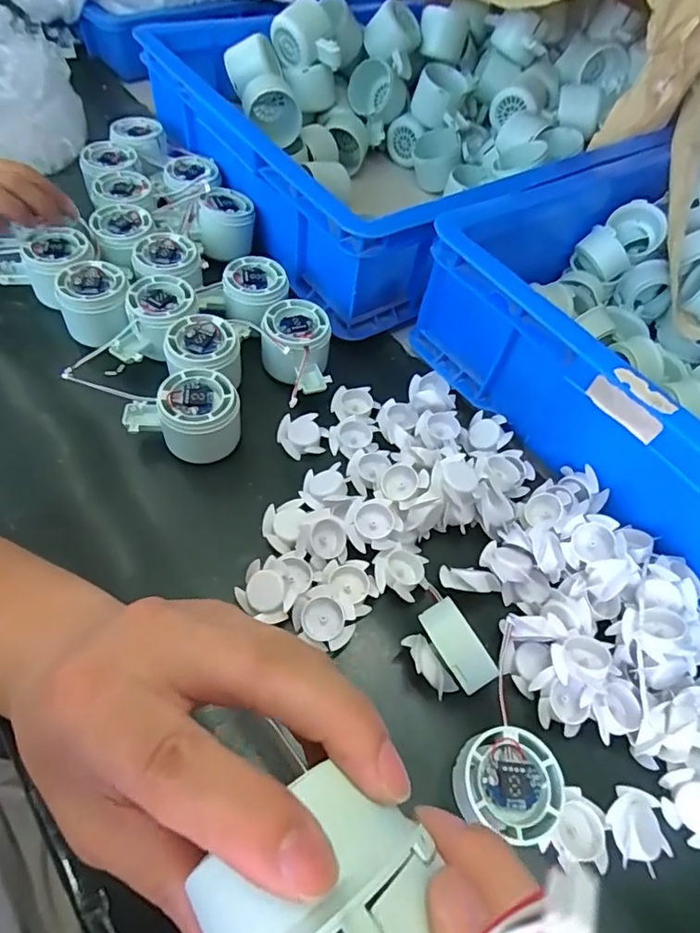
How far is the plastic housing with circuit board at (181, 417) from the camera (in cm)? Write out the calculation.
Opposite edges: (122, 417), (241, 417)
Real span ≈ 9.1 cm
Apparent span = 241 − 122 = 119 px
Focal length ≈ 540 px
Distance = focal length × real span ÷ apparent span = 540 × 9.1 ÷ 119 = 41.3 cm
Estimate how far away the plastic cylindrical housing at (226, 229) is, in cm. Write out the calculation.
Opposite edges: (222, 187), (222, 262)
Real span ≈ 7.6 cm
Apparent span = 262 − 187 = 75 px
Distance = focal length × real span ÷ apparent span = 540 × 7.6 ÷ 75 = 54.7 cm
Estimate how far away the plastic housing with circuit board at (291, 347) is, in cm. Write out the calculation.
Opposite edges: (304, 300), (304, 393)
Real span ≈ 8.0 cm
Apparent span = 393 − 300 = 93 px
Distance = focal length × real span ÷ apparent span = 540 × 8.0 ÷ 93 = 46.5 cm
